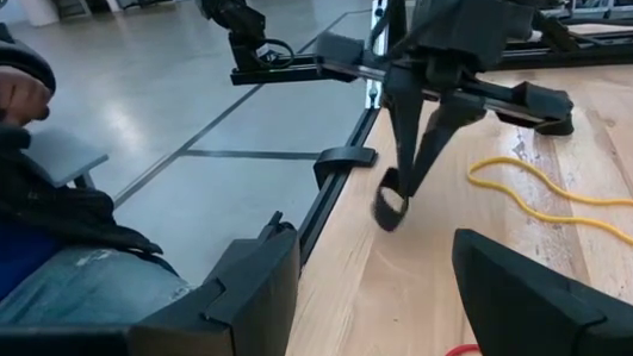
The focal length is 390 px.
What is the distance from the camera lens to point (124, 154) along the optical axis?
8.468ft

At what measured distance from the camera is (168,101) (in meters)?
3.280

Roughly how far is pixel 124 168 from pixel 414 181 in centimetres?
244.9

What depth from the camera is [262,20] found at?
64.0 centimetres

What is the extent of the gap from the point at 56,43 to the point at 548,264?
661.9 centimetres

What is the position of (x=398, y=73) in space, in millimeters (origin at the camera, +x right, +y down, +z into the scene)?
(57, -72, 262)

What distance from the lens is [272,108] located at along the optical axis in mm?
2761

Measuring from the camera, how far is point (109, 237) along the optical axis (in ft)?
2.046

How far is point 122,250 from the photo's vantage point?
0.647 meters

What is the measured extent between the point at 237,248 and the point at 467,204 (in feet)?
0.607

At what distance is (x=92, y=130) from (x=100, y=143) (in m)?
0.327

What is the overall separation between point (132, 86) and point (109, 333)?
14.074ft

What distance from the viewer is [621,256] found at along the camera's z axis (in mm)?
234

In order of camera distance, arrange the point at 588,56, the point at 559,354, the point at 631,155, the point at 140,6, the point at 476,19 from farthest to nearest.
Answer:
the point at 140,6
the point at 588,56
the point at 631,155
the point at 476,19
the point at 559,354

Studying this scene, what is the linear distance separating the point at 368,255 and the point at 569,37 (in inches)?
16.00

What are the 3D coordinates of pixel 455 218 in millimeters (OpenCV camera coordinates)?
(109, 32, 296)

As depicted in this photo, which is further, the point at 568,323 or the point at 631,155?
the point at 631,155

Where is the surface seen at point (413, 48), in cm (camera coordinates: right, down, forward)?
(6.4, -8.6, 25.1)

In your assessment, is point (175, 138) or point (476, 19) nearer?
point (476, 19)

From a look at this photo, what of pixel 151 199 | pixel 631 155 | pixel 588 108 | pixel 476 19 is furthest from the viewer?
pixel 151 199

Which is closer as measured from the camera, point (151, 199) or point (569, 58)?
point (569, 58)

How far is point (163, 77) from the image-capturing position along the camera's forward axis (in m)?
3.903

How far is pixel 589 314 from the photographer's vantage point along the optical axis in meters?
0.058
